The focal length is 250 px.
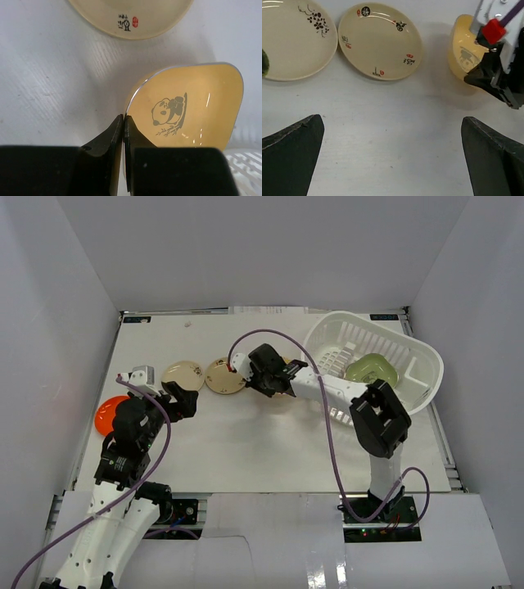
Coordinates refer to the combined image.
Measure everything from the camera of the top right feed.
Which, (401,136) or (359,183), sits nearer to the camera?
(359,183)

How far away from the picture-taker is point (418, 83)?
443 mm

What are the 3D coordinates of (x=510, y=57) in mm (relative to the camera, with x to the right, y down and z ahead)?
(126, -43, 267)

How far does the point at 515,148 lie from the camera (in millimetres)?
92

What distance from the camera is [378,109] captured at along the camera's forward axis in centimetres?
39.9

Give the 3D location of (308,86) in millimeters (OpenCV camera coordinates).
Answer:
(-122, -17, 371)

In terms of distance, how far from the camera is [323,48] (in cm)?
39.4

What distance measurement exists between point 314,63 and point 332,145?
0.125 m

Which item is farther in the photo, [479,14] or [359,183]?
[359,183]

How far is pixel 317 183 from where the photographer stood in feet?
1.086

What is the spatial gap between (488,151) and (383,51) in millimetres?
354

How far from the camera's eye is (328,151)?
1.146 ft

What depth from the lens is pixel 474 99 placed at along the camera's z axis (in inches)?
18.80

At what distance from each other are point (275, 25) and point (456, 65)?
0.290m

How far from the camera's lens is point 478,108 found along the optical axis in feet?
1.552

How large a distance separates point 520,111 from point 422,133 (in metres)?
0.240

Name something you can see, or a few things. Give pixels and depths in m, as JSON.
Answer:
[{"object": "cream plate", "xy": [280, 33], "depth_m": 0.380}, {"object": "tan plate", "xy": [380, 41], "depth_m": 0.443}]

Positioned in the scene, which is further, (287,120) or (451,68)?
(451,68)
